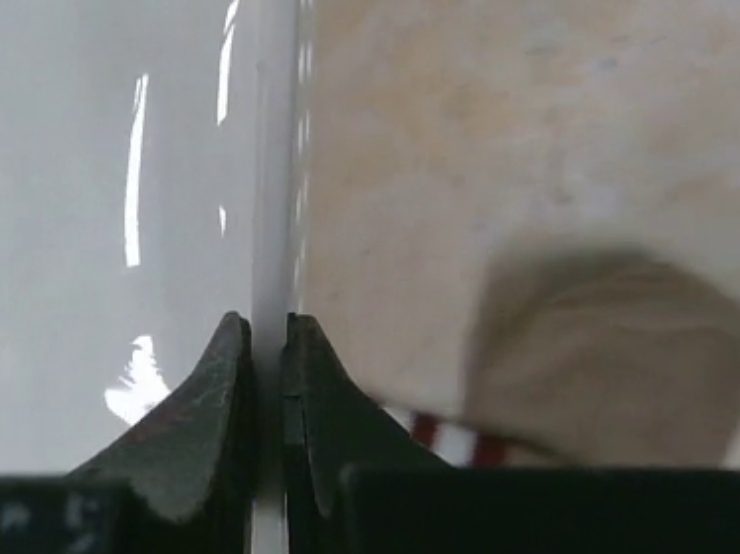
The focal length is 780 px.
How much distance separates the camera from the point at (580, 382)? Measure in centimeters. 23.4 centimeters.
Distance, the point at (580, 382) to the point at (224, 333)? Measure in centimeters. 13.7 centimeters.
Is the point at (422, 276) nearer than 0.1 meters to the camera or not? Nope.
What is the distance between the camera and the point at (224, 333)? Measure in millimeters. 130 millimeters.
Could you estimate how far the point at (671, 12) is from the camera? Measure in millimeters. 225 millimeters.
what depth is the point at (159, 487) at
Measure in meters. 0.071 meters.
